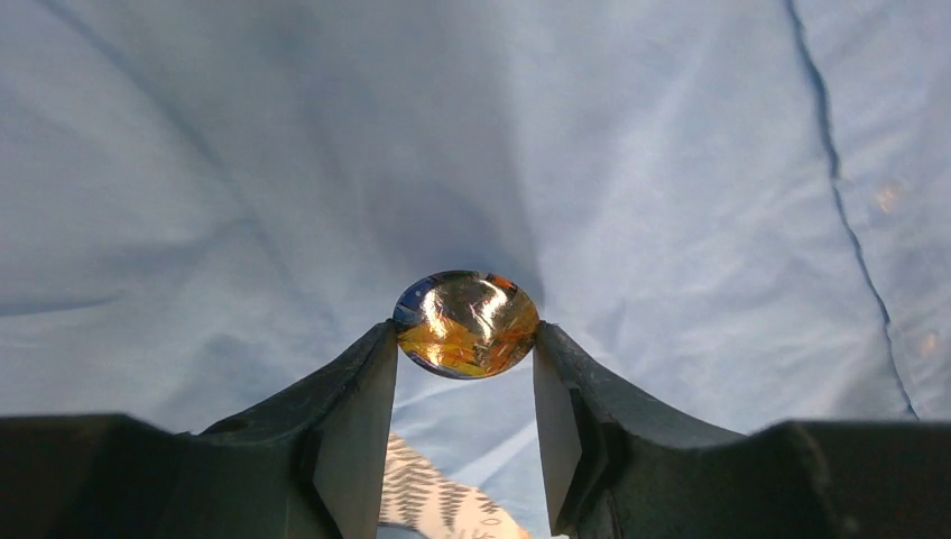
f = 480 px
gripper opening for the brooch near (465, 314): 4 cm
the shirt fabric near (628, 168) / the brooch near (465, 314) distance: 7 cm
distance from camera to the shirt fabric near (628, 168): 16 cm
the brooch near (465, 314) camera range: 14 cm
